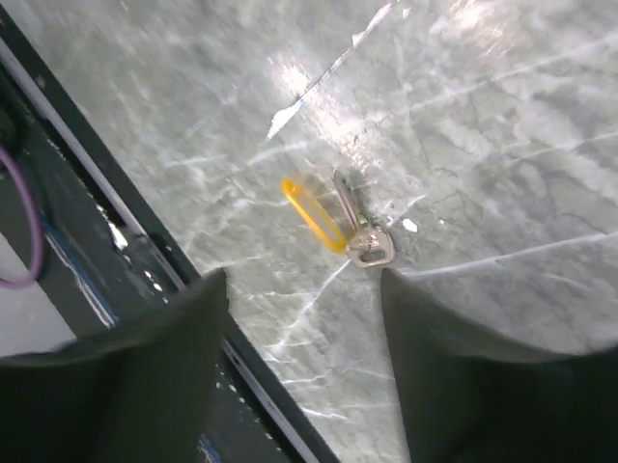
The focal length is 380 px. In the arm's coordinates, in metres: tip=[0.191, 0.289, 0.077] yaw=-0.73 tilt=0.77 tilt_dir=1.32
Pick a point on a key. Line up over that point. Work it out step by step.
Key: at (359, 227)
Where the gripper would land: (354, 242)
Gap right in the picture ≈ 0.002 m
Gap up in the picture ≈ 0.008 m
Picture right, in the arm's axes = (cos(yaw), sin(yaw)) = (cos(-0.73), sin(-0.73)) = (0.745, -0.667)
Picture up, in the arm's axes = (-sin(yaw), cos(yaw)) = (0.667, 0.745)
Move = gap right × picture right + gap up × picture up = 0.002 × (0.745, -0.667) + 0.008 × (0.667, 0.745) = (0.007, 0.005) m
Goal = tip + move = (0.191, 0.289) + (0.007, 0.005) = (0.198, 0.294) m
Distance to move = √(0.007² + 0.005²) = 0.009 m
Lined up to begin with (within 0.02 m)? 0.009 < 0.02, so yes
